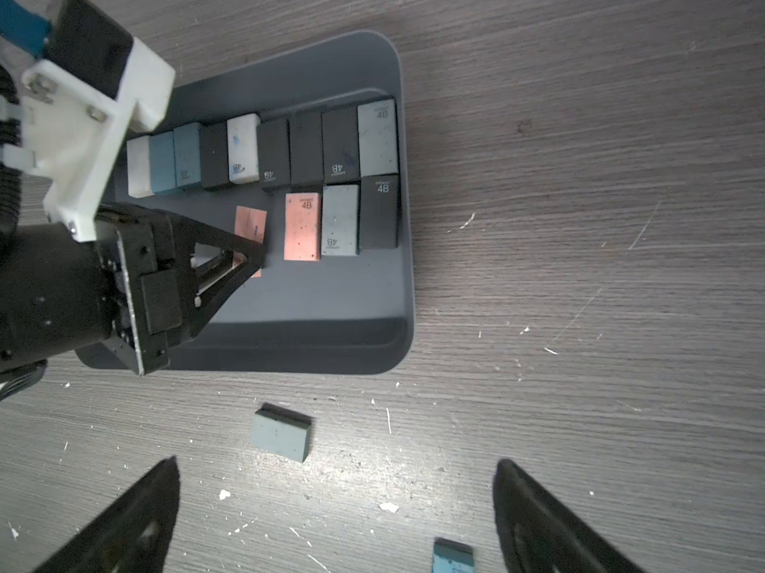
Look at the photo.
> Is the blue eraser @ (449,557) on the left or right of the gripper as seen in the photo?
Right, no doubt.
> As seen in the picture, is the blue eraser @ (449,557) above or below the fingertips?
In the picture, the blue eraser @ (449,557) is below the fingertips.
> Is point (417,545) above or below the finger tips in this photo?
Point (417,545) appears below the finger tips in the photo.
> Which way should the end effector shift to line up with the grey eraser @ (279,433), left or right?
I'm going with left.
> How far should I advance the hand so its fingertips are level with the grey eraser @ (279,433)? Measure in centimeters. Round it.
11 centimeters along the approach axis.
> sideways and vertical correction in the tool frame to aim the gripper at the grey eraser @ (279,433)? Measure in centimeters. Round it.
Move 5 centimeters left and 11 centimeters down.
